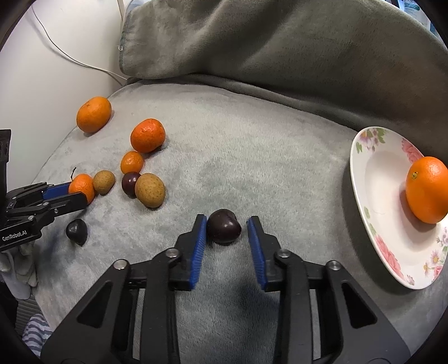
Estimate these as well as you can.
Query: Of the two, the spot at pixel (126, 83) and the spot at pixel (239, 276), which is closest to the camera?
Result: The spot at pixel (239, 276).
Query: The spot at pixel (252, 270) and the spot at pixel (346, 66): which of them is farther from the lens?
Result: The spot at pixel (346, 66).
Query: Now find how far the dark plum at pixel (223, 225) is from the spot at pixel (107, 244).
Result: Approximately 10.8 centimeters.
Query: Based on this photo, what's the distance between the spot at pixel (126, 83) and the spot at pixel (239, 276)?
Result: Approximately 43.9 centimeters.
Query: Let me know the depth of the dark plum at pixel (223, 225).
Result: Approximately 11.2 centimeters.
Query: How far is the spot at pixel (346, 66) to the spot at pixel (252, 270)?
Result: Approximately 22.3 centimeters.
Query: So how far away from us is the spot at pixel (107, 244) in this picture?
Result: Approximately 11.9 centimeters.
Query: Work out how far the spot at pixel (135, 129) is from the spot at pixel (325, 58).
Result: Approximately 22.6 centimeters.
